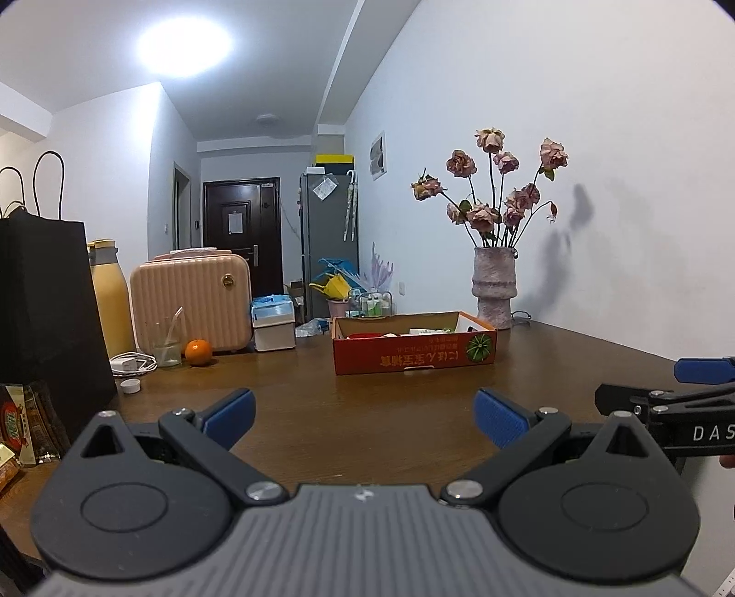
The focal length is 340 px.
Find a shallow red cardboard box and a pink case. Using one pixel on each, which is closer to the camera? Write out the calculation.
Shallow red cardboard box: at (414, 353), depth ~ 64.1 cm
Pink case: at (190, 298), depth ~ 72.8 cm
Depths: 64.1 < 72.8
Answer: shallow red cardboard box
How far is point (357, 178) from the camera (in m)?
3.27
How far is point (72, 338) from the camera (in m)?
0.38
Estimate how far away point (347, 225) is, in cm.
341.0
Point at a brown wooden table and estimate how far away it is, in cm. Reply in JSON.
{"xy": [367, 399], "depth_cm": 52.8}
